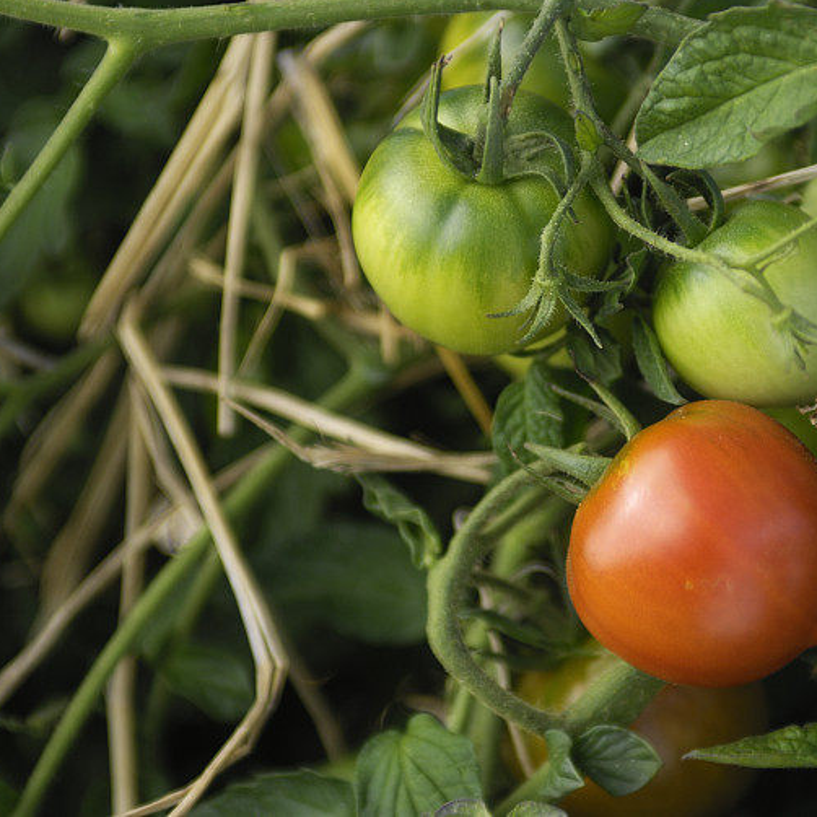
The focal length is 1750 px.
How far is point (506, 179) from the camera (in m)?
0.40
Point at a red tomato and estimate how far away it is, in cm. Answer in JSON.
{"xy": [710, 547], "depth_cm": 37.3}
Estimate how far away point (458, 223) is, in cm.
38.8
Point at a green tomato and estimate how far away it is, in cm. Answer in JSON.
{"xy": [464, 231], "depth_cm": 38.7}
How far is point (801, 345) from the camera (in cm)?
37.7
